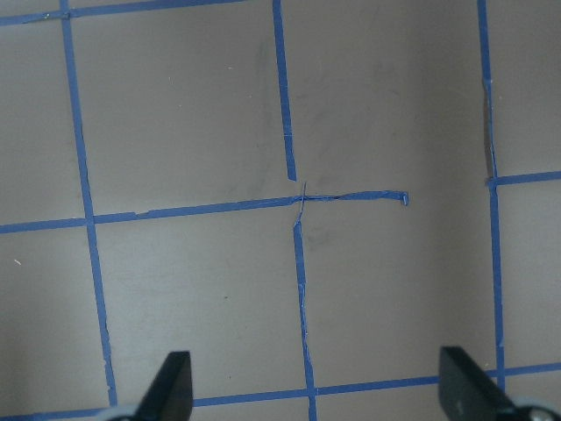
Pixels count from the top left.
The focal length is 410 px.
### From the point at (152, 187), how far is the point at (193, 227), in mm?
68

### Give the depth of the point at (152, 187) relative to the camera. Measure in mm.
483

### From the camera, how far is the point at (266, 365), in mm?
506

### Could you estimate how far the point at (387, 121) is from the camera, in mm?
479

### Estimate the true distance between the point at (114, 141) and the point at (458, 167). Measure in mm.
409

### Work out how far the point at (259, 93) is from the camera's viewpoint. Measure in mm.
475

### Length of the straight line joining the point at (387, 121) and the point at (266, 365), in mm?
331

